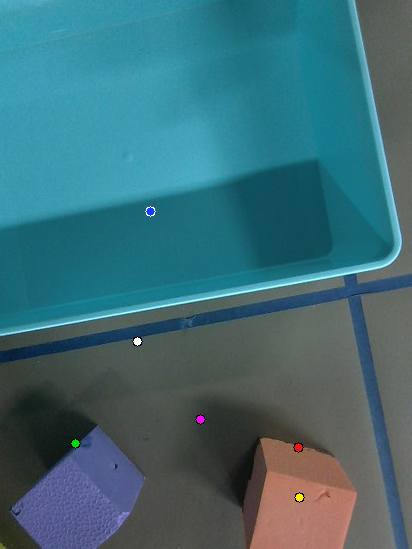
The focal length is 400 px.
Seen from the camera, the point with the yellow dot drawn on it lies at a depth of 0.27m.
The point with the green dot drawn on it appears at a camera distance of 0.33m.
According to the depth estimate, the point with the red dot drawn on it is 0.32m from the camera.
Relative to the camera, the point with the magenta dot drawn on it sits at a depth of 0.33m.
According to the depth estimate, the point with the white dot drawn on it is 0.33m from the camera.
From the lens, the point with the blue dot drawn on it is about 0.33m away.
